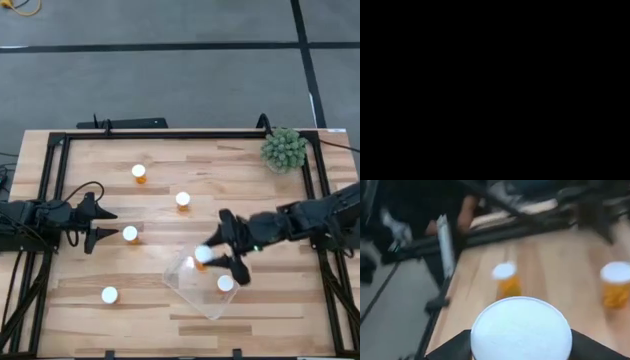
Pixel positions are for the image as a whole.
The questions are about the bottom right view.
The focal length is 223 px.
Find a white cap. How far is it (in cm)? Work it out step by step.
Pixel: (521, 347)
Edges: (471, 349), (571, 335)
Size in the image = √((571 − 471)² + (349 − 335)²) = 101 px
True size ≈ 4.3 cm
Depth = focal length × true size ÷ size in the image = 223 × 4.3 ÷ 101 = 9.5 cm
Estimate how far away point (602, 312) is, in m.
0.36
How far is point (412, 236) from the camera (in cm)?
73.2
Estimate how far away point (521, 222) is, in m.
0.58
